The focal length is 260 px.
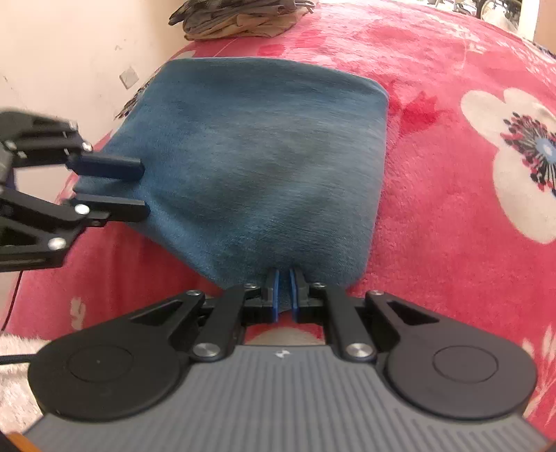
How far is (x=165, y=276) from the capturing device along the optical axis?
189 mm

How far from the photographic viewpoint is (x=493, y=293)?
0.128 m

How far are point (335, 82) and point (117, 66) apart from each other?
129.4 centimetres

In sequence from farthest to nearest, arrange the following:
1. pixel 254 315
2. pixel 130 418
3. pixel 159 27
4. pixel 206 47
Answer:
pixel 159 27, pixel 206 47, pixel 254 315, pixel 130 418

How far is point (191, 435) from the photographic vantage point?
0.034 metres

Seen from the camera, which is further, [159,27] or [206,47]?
[159,27]

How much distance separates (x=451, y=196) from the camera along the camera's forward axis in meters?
0.170

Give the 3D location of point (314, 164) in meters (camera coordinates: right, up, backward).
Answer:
(0.020, 0.039, -0.164)

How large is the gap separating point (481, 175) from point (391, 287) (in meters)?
0.130

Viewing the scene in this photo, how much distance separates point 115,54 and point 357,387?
1.448 metres

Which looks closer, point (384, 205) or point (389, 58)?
point (384, 205)

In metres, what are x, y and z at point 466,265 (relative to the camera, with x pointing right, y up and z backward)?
(0.123, -0.027, -0.143)

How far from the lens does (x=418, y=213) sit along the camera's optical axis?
0.170 meters

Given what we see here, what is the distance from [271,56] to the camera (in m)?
0.317

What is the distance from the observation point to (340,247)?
0.143 meters

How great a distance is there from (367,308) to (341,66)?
0.297 metres

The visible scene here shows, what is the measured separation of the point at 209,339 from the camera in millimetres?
63

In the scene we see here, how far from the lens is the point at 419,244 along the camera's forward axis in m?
0.160

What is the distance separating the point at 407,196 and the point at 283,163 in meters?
0.095

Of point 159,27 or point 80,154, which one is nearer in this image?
point 80,154

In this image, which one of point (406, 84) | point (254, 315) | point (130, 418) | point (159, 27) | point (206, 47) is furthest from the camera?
point (159, 27)

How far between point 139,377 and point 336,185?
141mm

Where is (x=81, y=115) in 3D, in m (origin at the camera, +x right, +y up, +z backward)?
(-0.880, 0.481, -0.800)
